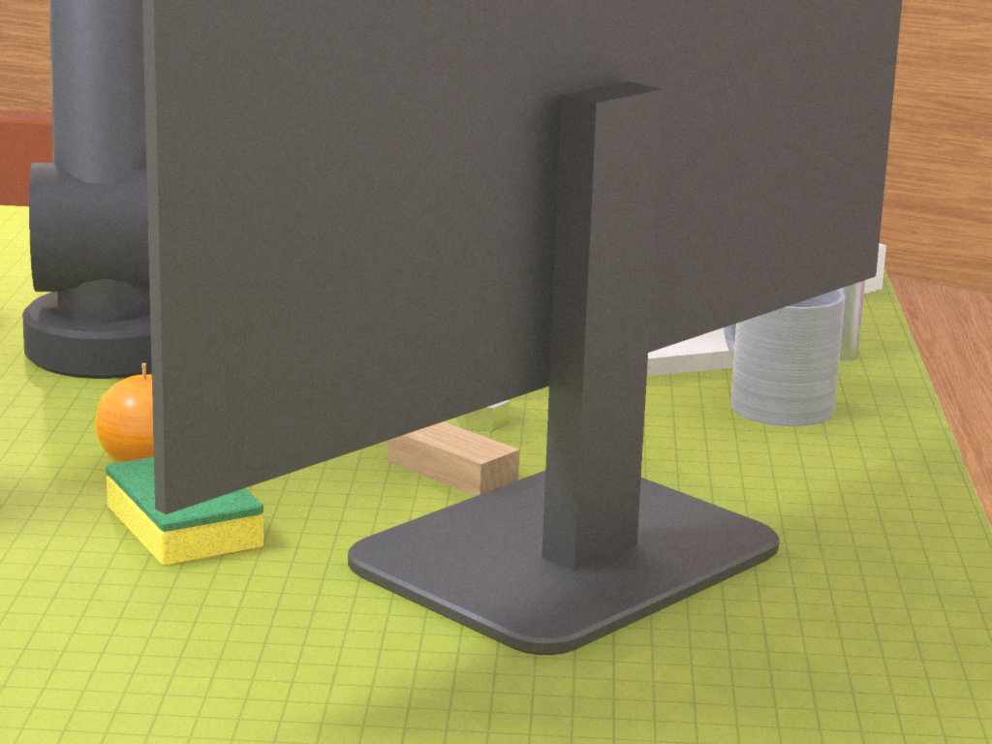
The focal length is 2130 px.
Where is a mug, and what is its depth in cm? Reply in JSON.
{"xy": [788, 362], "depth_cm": 144.9}
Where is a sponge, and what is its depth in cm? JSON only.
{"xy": [185, 527], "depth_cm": 121.8}
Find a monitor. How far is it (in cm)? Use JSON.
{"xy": [495, 258], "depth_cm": 113.2}
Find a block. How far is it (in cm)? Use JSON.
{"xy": [456, 457], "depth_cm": 133.6}
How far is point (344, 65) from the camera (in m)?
1.018
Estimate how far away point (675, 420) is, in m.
1.468
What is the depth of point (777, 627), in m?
1.173
